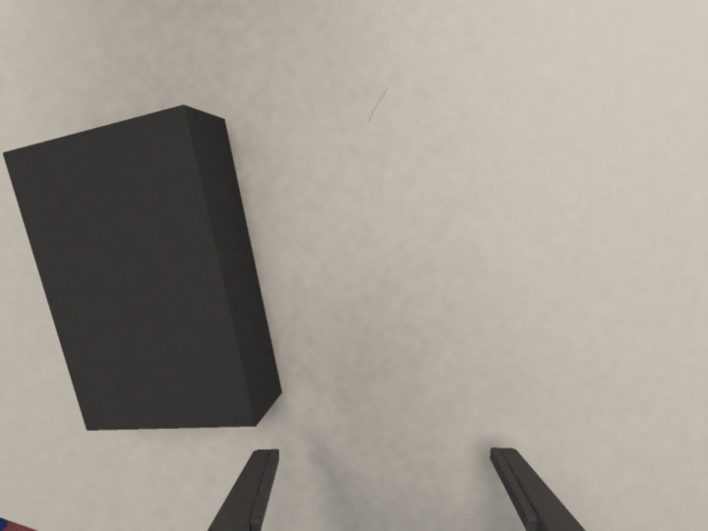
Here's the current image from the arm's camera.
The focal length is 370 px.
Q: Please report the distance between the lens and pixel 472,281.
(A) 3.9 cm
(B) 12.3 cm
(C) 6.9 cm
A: (B)
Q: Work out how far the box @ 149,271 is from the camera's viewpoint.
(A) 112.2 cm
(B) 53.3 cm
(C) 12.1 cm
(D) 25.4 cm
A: (C)
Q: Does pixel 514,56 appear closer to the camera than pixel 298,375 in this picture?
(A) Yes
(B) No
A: (A)
